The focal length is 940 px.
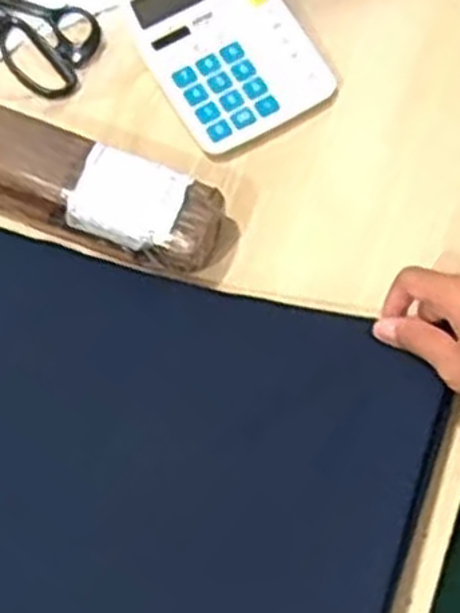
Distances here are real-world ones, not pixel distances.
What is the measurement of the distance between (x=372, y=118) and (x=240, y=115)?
10.3 cm

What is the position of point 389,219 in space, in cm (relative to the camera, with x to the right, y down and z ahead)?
(11.8, -6.3, 71.5)

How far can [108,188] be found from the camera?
653 mm

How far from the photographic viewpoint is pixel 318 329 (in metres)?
0.658

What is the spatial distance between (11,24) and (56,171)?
167 millimetres

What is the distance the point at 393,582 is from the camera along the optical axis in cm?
60.6

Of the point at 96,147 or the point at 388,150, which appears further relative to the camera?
the point at 388,150

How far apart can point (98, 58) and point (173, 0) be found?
0.235 ft

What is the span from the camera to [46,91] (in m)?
0.738

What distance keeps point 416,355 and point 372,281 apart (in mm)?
79

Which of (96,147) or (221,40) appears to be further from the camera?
(221,40)

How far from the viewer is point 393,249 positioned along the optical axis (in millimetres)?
704

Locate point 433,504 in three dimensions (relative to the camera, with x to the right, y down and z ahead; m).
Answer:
(0.135, 0.132, 0.627)

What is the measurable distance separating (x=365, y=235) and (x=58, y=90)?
0.263m

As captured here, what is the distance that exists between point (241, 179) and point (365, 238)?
0.102 m

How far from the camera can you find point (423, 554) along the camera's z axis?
61.4 centimetres

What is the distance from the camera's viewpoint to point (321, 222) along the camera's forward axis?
708mm

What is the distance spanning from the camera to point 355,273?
692 mm

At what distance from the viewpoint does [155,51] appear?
72.5 cm

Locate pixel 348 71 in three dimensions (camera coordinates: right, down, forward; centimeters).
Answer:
(9.0, -18.0, 74.8)
